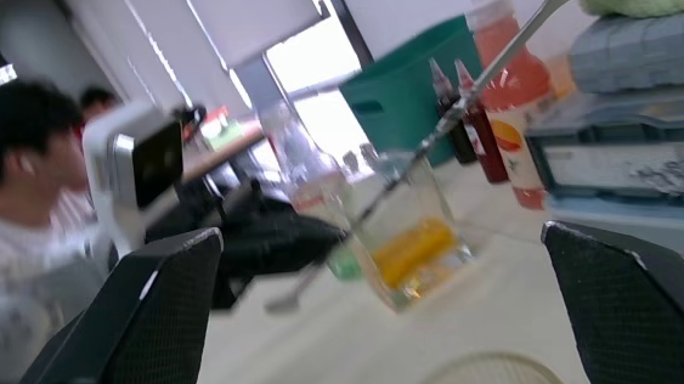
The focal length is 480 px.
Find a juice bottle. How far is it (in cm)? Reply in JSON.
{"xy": [516, 97], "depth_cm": 41.7}
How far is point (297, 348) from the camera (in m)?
0.442
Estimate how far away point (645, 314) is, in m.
0.069
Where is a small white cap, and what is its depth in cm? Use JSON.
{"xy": [498, 6], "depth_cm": 39.7}
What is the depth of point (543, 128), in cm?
38.0
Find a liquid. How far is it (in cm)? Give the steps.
Pixel: (430, 240)
Opposite edges: (380, 274), (446, 225)
Size in the image = √((446 − 380)² + (274 − 225)²) = 82 px
Actual size ≈ 7.2 cm
Depth = focal length × actual size / size in the image = 480 × 7.2 / 82 = 42.1 cm
